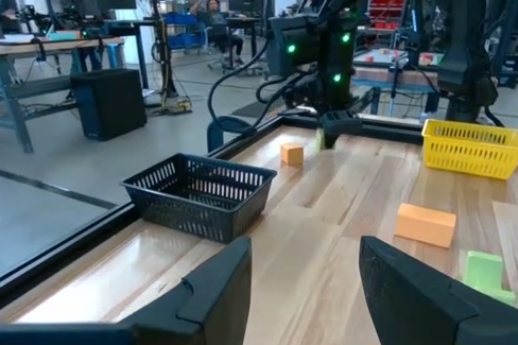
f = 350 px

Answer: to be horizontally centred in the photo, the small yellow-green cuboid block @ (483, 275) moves left.
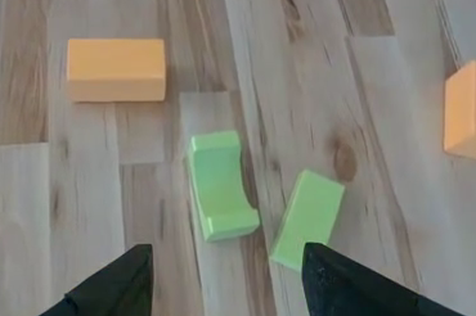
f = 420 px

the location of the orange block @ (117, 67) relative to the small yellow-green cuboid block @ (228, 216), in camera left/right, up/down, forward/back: 6.7 centimetres to the left, 9.1 centimetres up and 2.1 centimetres forward
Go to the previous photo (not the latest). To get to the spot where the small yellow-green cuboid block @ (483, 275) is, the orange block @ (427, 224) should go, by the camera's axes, 2.4 centimetres to the right, 4.1 centimetres down and 6.6 centimetres back.
